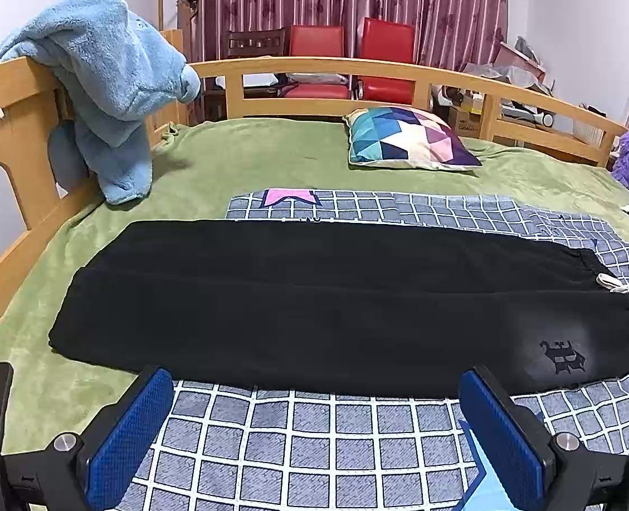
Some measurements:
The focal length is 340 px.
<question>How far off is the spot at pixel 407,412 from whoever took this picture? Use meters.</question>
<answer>0.324 meters</answer>
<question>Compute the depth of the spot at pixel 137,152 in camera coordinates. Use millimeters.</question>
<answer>709 millimeters</answer>
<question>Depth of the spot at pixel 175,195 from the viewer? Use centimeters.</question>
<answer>72.3 centimeters</answer>
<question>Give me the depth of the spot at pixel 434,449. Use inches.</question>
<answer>11.3 inches</answer>
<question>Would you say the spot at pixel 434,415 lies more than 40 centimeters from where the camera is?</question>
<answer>No</answer>
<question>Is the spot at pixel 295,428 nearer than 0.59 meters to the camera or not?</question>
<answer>Yes</answer>
